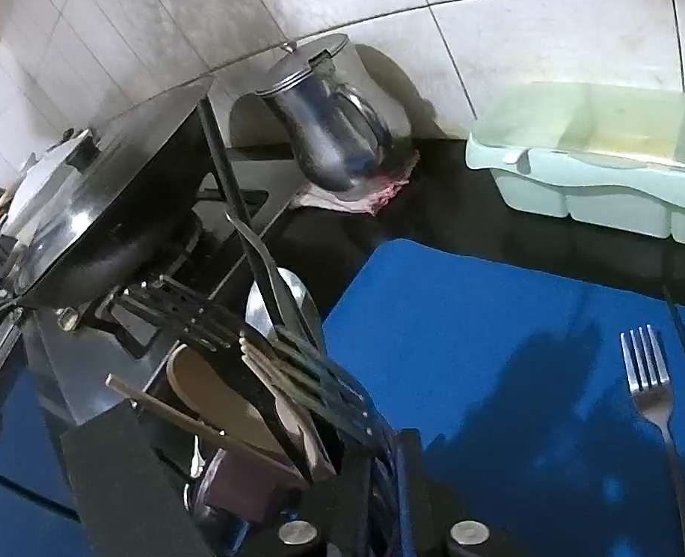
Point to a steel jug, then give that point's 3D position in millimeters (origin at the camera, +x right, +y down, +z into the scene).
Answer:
[334, 129], at (-9, -132, 394)

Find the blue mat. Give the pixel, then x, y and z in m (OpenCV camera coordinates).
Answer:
(499, 347), at (0.099, 0.042, 0.276)

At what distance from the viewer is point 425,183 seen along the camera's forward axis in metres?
0.43

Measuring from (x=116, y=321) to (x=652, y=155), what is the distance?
613 millimetres

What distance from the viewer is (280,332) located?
0.13 m

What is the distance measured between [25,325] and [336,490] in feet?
3.50

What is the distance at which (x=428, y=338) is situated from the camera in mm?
309

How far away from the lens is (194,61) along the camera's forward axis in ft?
2.06

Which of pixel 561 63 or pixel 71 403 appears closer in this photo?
pixel 561 63

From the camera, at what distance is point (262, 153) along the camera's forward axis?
67.5 centimetres

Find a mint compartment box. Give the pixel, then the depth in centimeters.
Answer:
(626, 159), 23.5 centimeters

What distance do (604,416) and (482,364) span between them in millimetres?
85

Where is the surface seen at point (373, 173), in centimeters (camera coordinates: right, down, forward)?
(2.8, -9.9, 42.6)

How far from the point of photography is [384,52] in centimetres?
41.4

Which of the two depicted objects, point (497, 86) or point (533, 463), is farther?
point (497, 86)

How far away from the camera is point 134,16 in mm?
610

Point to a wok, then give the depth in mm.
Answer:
(110, 219), 373 mm

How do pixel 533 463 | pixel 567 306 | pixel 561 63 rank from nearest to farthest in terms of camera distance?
pixel 533 463 < pixel 567 306 < pixel 561 63

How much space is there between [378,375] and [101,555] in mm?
237

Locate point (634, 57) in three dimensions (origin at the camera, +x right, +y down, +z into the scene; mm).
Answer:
(203, -167, 254)

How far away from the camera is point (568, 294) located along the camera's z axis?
27.2 cm
